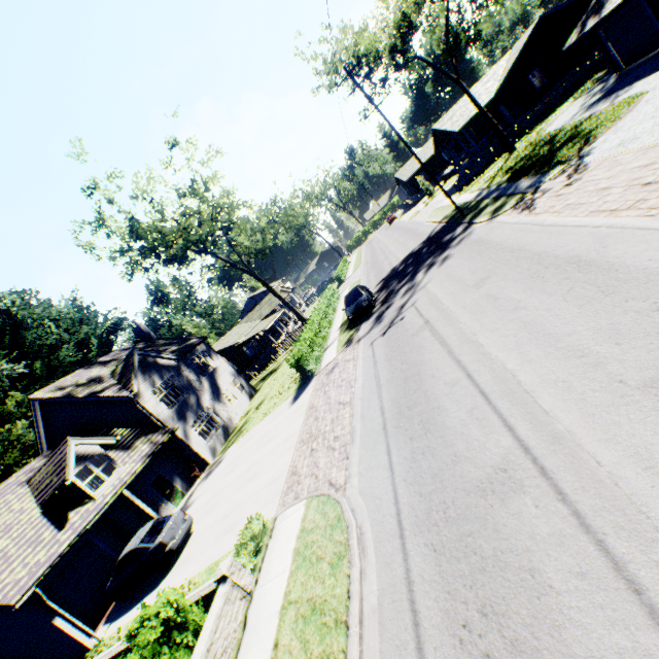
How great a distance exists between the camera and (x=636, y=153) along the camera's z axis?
1075 cm

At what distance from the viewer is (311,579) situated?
6.78m

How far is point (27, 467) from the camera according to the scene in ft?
61.5

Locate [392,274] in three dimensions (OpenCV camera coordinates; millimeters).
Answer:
(4979, -4331, 25906)

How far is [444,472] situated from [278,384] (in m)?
20.7

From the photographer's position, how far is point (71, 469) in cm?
1561

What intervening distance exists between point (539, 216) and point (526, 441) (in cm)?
1061

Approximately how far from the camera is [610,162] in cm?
1179

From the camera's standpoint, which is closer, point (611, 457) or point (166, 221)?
point (611, 457)

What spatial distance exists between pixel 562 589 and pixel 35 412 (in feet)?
93.7

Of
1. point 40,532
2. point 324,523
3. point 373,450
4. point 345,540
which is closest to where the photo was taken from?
point 345,540

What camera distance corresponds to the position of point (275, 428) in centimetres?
1730

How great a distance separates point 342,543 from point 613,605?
4.70 meters

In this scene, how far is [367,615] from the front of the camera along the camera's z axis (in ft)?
17.7

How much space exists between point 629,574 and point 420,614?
107 inches

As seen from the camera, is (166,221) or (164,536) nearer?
(164,536)

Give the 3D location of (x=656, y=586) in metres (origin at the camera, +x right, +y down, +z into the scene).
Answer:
(3.26, 2.56, 3.29)

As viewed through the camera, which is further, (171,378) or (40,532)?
(171,378)

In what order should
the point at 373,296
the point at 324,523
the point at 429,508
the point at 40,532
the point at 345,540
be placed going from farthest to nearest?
1. the point at 373,296
2. the point at 40,532
3. the point at 324,523
4. the point at 345,540
5. the point at 429,508

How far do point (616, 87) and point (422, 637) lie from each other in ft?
92.0

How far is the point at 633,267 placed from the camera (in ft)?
22.6

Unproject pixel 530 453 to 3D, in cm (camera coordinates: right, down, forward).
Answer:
(330, 204, 541)

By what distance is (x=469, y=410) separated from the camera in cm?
729
